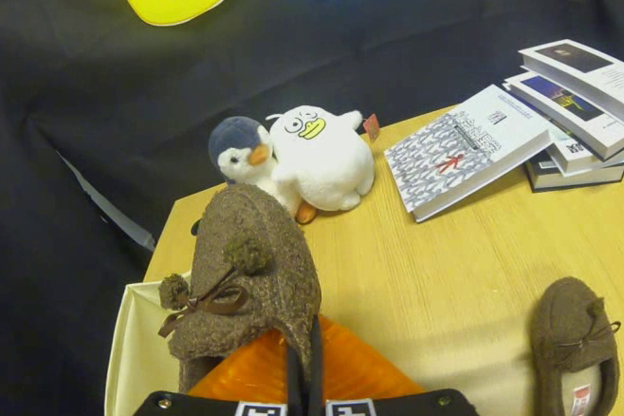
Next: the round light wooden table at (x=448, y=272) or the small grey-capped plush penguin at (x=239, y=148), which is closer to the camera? The round light wooden table is the nearer one.
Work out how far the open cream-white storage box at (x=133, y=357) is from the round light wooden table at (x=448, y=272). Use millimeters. About 391 mm.
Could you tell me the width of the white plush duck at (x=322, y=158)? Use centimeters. Around 15.1 cm, I'd say.
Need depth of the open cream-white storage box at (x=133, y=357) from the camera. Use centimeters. Looks like 25.4 cm.
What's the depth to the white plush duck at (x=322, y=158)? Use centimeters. It's roughly 46.3 cm from the lens.
